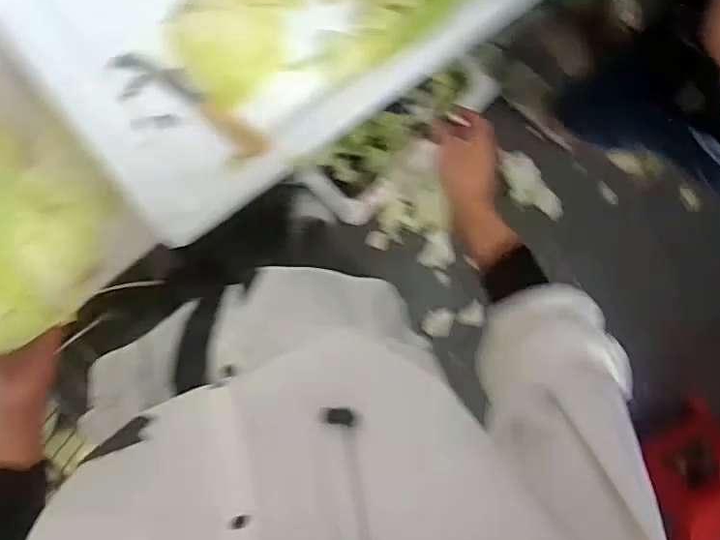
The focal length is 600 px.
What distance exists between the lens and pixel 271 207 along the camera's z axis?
2128mm

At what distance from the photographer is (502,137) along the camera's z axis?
1.612 meters

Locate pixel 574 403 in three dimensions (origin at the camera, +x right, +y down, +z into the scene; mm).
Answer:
(162, 89, 409)

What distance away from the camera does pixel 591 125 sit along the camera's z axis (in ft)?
5.019

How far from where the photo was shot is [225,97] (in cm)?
64.8

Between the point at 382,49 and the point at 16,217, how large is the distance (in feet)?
1.567

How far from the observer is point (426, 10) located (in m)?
0.661

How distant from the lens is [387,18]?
2.156ft

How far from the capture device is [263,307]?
0.541 m

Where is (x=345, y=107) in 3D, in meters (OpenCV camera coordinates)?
(-0.010, -0.185, 0.666)

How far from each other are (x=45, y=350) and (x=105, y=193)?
0.974 ft

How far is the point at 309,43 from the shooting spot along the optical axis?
651 millimetres

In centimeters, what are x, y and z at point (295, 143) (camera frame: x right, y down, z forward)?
(-6.9, -14.4, 66.5)

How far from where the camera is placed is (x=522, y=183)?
1.506 meters
